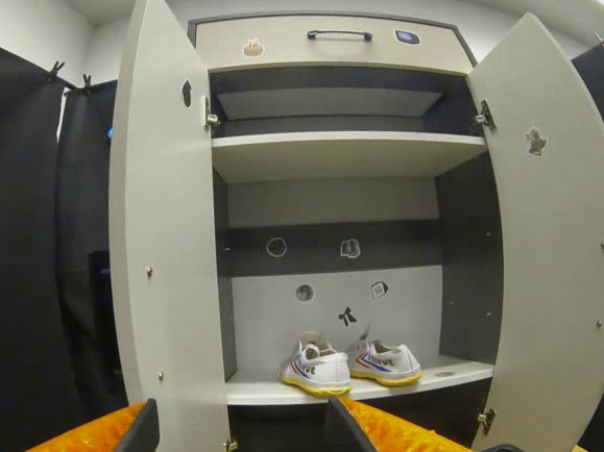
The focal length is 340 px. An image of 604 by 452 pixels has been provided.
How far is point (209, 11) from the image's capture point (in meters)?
1.465

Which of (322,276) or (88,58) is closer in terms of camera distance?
(322,276)

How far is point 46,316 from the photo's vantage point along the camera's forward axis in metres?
0.693

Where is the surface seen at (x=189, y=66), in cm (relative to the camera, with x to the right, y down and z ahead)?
(-13.4, -23.9, 36.7)

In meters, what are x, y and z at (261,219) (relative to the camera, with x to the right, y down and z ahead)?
(-0.085, -0.017, 0.699)

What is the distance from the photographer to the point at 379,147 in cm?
54.1

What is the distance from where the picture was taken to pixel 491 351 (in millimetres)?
474

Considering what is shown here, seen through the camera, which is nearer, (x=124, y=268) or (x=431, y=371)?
(x=124, y=268)

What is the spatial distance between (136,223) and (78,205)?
849 millimetres

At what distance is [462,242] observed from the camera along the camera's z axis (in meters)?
0.624

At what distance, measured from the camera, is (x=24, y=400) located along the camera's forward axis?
1.724 ft

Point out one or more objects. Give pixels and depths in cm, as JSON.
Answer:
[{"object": "closed drawer", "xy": [330, 42], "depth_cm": 50.0}]

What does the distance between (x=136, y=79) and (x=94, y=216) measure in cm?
81.3

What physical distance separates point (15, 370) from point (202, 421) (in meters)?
0.681

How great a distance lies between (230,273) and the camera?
647 mm

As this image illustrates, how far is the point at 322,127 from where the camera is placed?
0.732 meters

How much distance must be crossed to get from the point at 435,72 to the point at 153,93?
506mm

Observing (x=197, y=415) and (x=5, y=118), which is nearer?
(x=197, y=415)
